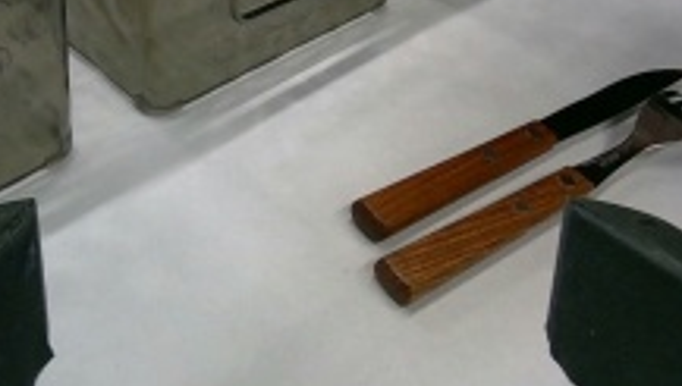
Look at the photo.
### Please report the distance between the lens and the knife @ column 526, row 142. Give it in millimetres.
From the lens, the knife @ column 526, row 142 is about 277 mm away.

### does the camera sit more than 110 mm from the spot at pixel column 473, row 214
yes

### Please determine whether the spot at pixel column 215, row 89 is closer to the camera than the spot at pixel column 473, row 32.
yes

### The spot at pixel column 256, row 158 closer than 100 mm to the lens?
no

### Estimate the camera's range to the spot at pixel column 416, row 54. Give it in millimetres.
The camera depth at the spot at pixel column 416, row 54 is 320 mm.

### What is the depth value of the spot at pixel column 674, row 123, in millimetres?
From the lens, the spot at pixel column 674, row 123 is about 297 mm away.

